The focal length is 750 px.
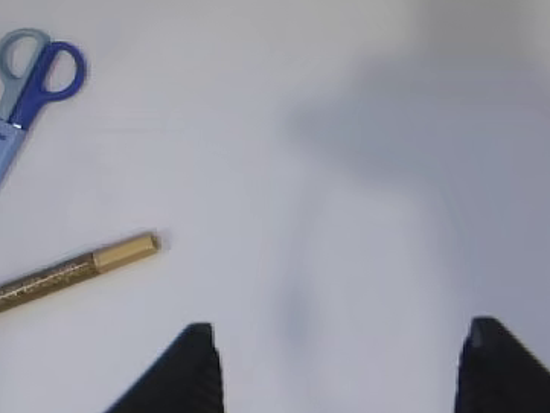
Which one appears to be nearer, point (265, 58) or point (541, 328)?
point (541, 328)

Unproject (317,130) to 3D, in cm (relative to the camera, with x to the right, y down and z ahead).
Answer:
(2.4, -4.2, 41.2)

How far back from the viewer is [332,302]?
0.400 m

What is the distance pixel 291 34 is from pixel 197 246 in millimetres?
130

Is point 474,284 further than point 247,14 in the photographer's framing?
No

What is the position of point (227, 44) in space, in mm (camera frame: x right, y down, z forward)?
(-27, -92, 427)

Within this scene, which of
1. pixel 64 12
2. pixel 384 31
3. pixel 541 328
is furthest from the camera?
pixel 64 12

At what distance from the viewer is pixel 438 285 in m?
0.390

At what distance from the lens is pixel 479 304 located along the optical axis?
0.385 m

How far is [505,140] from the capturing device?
0.392 meters

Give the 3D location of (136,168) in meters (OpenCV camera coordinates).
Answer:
(-0.078, -0.022, 0.430)

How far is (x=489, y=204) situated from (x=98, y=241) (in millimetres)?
217

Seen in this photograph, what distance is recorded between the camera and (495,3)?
400 millimetres

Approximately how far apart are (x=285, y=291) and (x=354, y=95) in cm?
11.4

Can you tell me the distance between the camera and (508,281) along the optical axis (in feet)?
1.259

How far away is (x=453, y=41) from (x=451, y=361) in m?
0.172

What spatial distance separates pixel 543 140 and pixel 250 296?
0.178 metres

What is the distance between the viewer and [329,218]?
406 mm

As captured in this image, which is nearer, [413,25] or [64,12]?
[413,25]

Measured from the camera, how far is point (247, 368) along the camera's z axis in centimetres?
40.6

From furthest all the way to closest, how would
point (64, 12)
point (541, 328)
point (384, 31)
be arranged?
point (64, 12)
point (384, 31)
point (541, 328)

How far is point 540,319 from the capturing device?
379 mm

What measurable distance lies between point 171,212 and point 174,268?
1.23 inches
